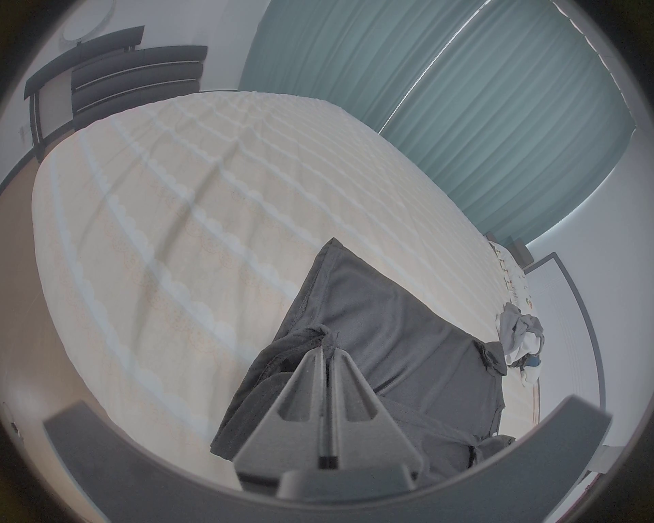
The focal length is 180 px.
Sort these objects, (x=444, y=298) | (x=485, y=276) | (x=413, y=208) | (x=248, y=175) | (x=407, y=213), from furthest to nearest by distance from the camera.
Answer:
(x=485, y=276) → (x=413, y=208) → (x=407, y=213) → (x=444, y=298) → (x=248, y=175)

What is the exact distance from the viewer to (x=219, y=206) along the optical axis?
0.197 m

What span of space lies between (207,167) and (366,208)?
0.299 meters

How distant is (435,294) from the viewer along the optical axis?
324 mm

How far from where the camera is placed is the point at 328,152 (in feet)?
1.382

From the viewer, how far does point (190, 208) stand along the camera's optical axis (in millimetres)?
175

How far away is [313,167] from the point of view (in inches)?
13.53

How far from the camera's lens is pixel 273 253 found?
20.3 cm

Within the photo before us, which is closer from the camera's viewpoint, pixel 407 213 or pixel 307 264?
pixel 307 264

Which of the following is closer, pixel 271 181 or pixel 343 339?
pixel 343 339

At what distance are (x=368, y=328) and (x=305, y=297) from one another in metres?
0.087

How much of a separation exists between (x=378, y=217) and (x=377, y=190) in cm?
12.0

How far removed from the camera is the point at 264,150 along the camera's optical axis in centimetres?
29.9

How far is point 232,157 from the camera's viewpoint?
0.249 m

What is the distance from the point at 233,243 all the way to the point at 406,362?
0.260m

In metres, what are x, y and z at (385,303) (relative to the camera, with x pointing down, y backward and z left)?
(0.059, -0.234, -0.082)

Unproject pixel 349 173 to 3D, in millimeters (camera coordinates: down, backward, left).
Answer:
(-216, -407, -58)

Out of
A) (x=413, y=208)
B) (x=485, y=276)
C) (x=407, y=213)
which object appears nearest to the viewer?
(x=407, y=213)

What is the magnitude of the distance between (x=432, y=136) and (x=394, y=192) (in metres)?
1.140

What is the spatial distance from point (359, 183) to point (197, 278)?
387 mm

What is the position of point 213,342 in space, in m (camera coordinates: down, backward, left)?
(0.071, -0.130, 0.099)

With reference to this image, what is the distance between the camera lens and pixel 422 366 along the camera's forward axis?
212 millimetres

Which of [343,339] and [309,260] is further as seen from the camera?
[309,260]
